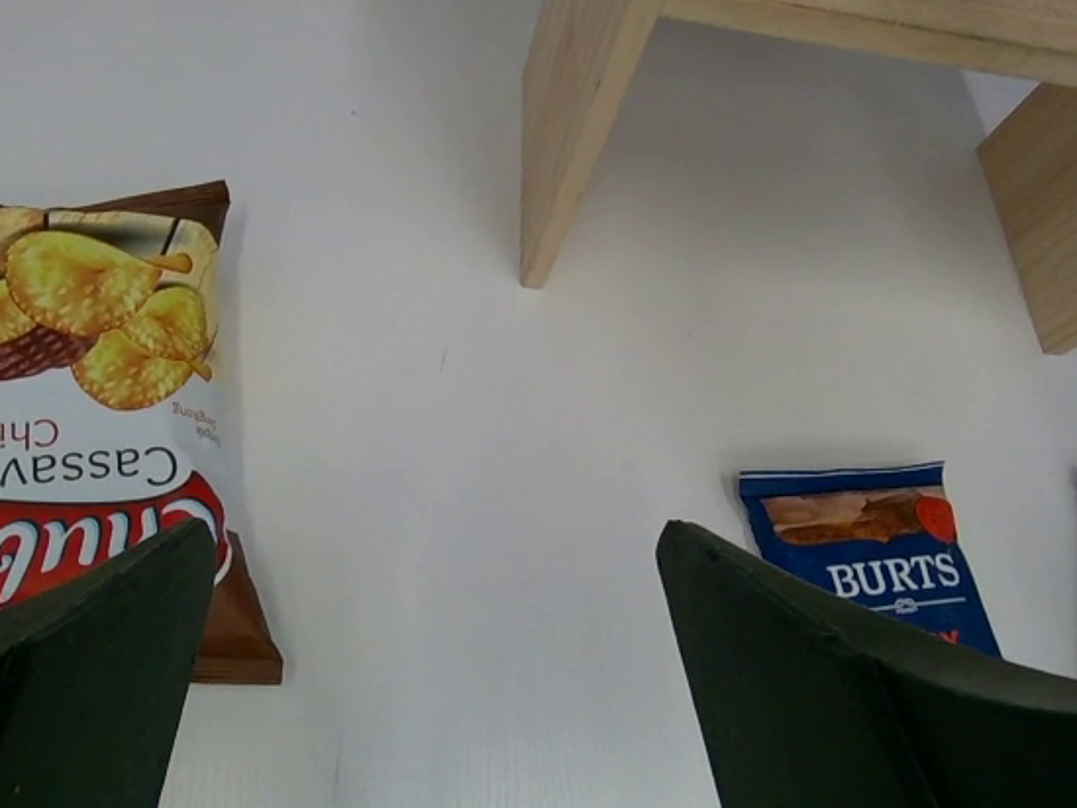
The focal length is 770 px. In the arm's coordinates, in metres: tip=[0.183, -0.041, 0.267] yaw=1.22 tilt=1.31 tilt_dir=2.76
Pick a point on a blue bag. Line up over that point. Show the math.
Blue bag: pixel (870, 536)
Where the gripper would land: (376, 704)
Gap right in the picture: about 0.275 m
Gap up in the picture: about 0.095 m
Picture right, in the arm's axes = (cos(yaw), sin(yaw)) = (cos(1.22), sin(1.22)) = (0.344, 0.939)
Picture up, in the arm's axes = (-sin(yaw), cos(yaw)) = (-0.939, 0.344)
Move = gap right * picture right + gap up * picture up = 0.275 * (0.344, 0.939) + 0.095 * (-0.939, 0.344) = (0.005, 0.291) m
New position = tip + move = (0.183, -0.041) + (0.005, 0.291) = (0.188, 0.250) m
Distance to move = sqrt(0.005^2 + 0.291^2) = 0.291 m
Lined up before the move (within 0.02 m)? 0.291 >= 0.02, so no
